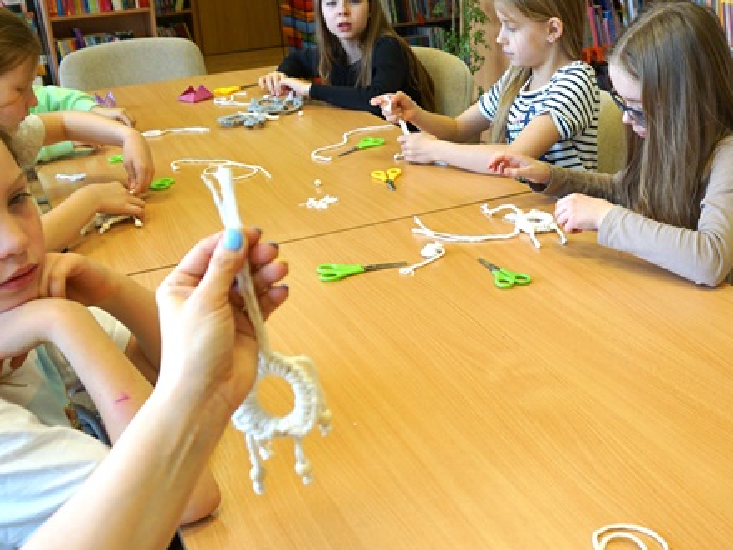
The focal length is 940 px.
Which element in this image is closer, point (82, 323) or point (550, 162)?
point (82, 323)

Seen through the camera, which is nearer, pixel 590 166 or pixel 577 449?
pixel 577 449

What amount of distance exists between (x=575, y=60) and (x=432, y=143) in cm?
54

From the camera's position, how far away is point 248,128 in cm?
280

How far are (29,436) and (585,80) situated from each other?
5.60 feet

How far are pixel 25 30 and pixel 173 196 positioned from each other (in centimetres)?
49

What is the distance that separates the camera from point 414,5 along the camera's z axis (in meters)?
6.41

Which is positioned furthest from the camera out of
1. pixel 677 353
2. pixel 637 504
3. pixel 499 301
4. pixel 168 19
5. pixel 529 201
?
pixel 168 19

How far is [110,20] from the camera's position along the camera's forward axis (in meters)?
6.15

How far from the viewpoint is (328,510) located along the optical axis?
1.05 m

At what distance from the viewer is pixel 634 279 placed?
1.53 metres

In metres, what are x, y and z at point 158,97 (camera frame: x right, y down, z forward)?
(-0.68, -0.59, 3.27)

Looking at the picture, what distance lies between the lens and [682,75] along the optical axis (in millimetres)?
1651

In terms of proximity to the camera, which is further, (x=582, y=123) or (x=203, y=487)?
(x=582, y=123)

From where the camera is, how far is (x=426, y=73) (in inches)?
127

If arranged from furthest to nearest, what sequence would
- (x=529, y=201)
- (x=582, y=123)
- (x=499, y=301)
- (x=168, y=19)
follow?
(x=168, y=19), (x=582, y=123), (x=529, y=201), (x=499, y=301)

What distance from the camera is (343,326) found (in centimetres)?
148

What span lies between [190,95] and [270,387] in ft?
6.67

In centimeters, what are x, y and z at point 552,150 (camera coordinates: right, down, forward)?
(49, -33, 242)

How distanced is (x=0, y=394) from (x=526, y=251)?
0.88 meters

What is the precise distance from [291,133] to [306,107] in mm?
327

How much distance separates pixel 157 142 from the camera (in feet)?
8.92

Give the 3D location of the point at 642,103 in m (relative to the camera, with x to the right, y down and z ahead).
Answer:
(0.52, -0.32, 1.71)
